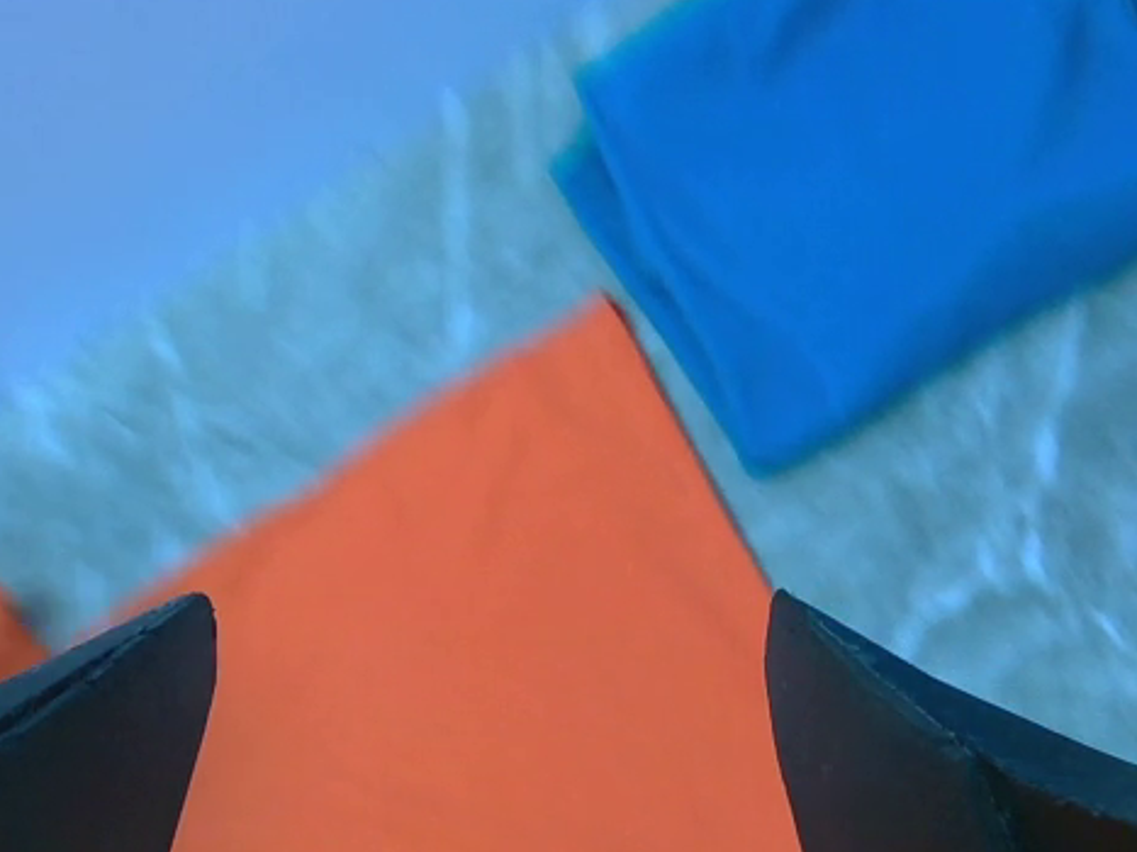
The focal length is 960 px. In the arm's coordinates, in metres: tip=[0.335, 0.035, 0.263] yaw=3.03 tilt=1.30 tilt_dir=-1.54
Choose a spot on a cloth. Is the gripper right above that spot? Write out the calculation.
Cloth: pixel (897, 137)
Spot straight below the gripper: (822, 782)
Offset right in the picture ≈ 0.066 m
Offset up in the picture ≈ 0.256 m
Picture right, in the arm's axes = (cos(yaw), sin(yaw)) = (cos(3.03), sin(3.03)) = (-0.994, 0.111)
Picture up, in the arm's axes = (-sin(yaw), cos(yaw)) = (-0.111, -0.994)
Move = offset right · picture right + offset up · picture up = 0.066 · (-0.994, 0.111) + 0.256 · (-0.111, -0.994) = (-0.094, -0.247) m
Target = tip + move = (0.335, 0.035) + (-0.094, -0.247) = (0.241, -0.212) m
Length of the move = √((-0.094)² + (-0.247)²) = 0.264 m
Lined up (within 0.02 m)? 0.264 ≥ 0.02, so no
